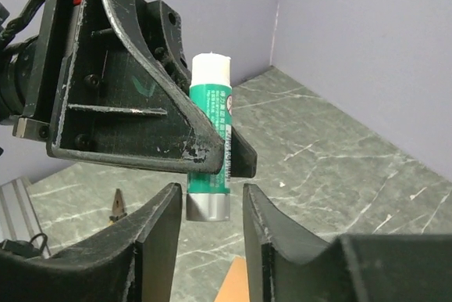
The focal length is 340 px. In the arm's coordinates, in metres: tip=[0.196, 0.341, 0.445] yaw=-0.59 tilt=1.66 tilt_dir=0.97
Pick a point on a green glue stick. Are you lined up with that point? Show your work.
Green glue stick: at (208, 190)
Spot straight below the gripper: (212, 190)
Gap right in the image: about 0.000 m
Gap up in the image: about -0.004 m
Image right, in the arm's axes = (cos(yaw), sin(yaw)) = (cos(-0.59), sin(-0.59)) = (0.831, -0.556)
Image up, in the arm's axes = (-sin(yaw), cos(yaw)) = (0.556, 0.831)
Move = gap right * image right + gap up * image up = 0.000 * (0.831, -0.556) + (-0.004) * (0.556, 0.831) = (-0.002, -0.003) m
Target = tip + move = (0.196, 0.341) + (-0.002, -0.003) = (0.194, 0.338) m
Distance to move = sqrt((-0.002)^2 + (-0.003)^2) = 0.004 m
Lined up (within 0.02 m)? 0.004 < 0.02, so yes
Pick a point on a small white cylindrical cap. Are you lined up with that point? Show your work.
Small white cylindrical cap: at (211, 65)
Spot straight below the gripper: (212, 190)
Gap right in the image: about 0.002 m
Gap up in the image: about 0.042 m
Image right, in the arm's axes = (cos(yaw), sin(yaw)) = (cos(-0.59), sin(-0.59)) = (0.831, -0.556)
Image up, in the arm's axes = (-sin(yaw), cos(yaw)) = (0.556, 0.831)
Move = gap right * image right + gap up * image up = 0.002 * (0.831, -0.556) + 0.042 * (0.556, 0.831) = (0.025, 0.034) m
Target = tip + move = (0.196, 0.341) + (0.025, 0.034) = (0.221, 0.375) m
Distance to move = sqrt(0.025^2 + 0.034^2) = 0.042 m
Lined up (within 0.02 m)? 0.042 >= 0.02, so no
